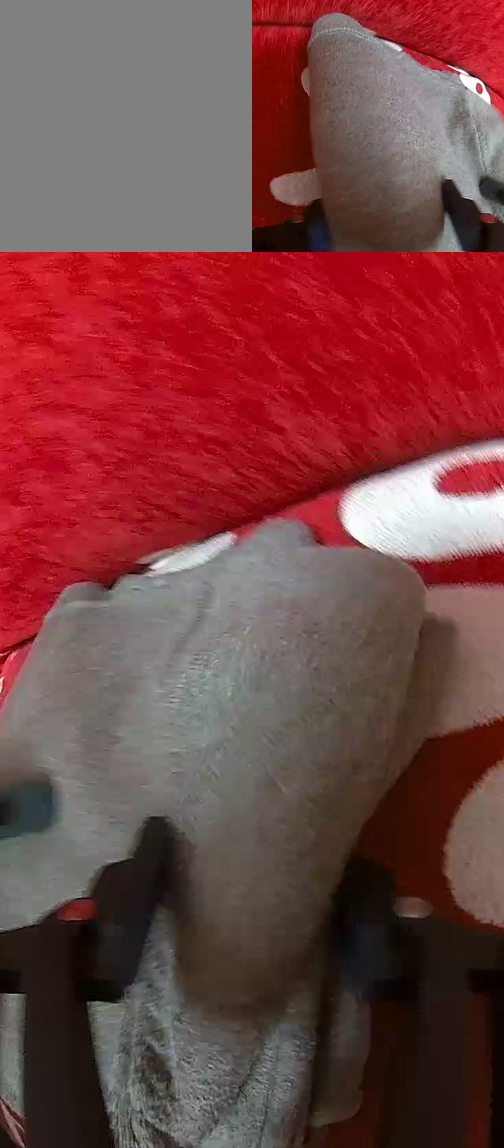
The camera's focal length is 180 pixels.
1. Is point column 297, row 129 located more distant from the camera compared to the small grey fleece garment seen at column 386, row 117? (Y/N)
Y
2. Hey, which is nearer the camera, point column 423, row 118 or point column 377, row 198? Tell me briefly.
Point column 377, row 198.
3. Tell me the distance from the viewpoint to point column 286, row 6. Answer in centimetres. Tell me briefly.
It's roughly 11.6 cm from the lens.
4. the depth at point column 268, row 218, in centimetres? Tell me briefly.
It's roughly 9.7 cm from the lens.
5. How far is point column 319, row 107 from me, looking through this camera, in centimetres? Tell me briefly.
I'd estimate 10.5 cm.
